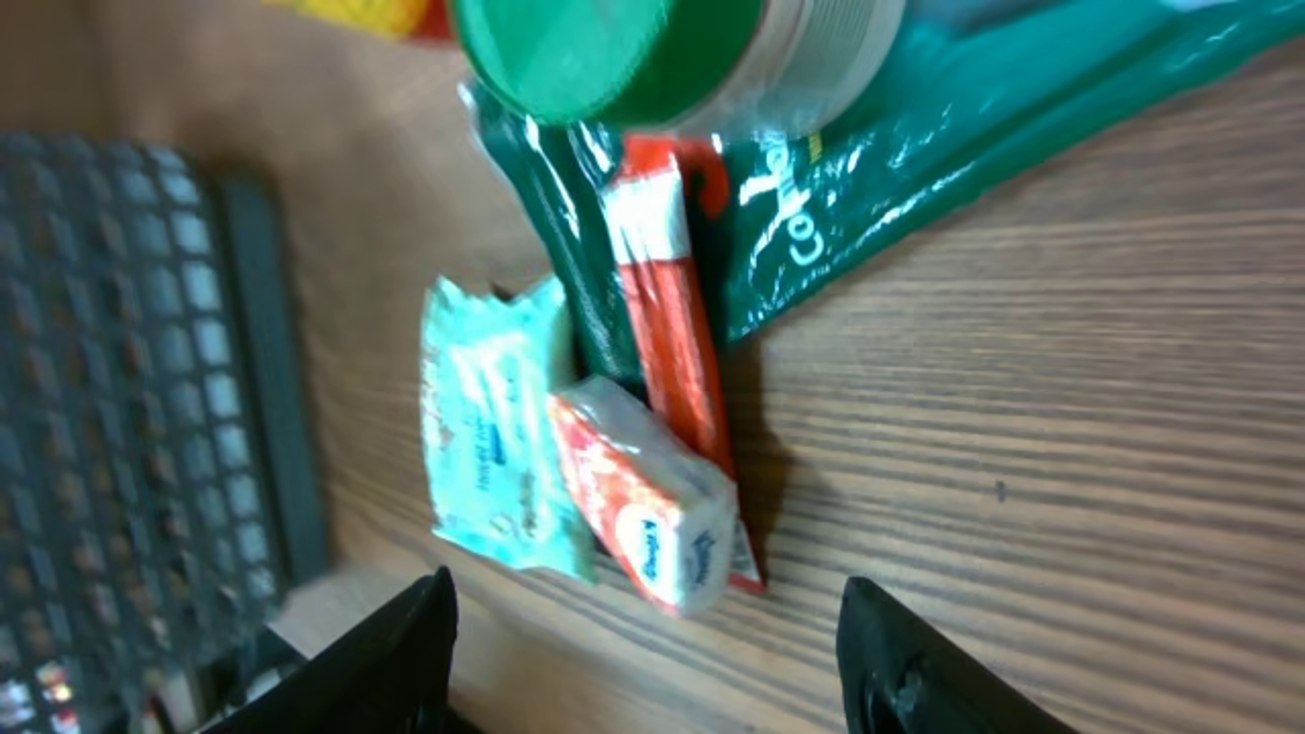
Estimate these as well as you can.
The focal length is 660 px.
[request] Is it the green pouch near [981, 100] or the small red-silver packet near [655, 498] that's closer to the camera?
[reply] green pouch
[request] What would the small red-silver packet near [655, 498] measure tip to tip, in millimetres? No need to be exact. Leave out the unit.
[reply] 82
[request] What's the 3D distance the small red-silver packet near [655, 498] to the green pouch near [981, 100], in millimetres? No need to be exact. Leave out the unit.
[reply] 130
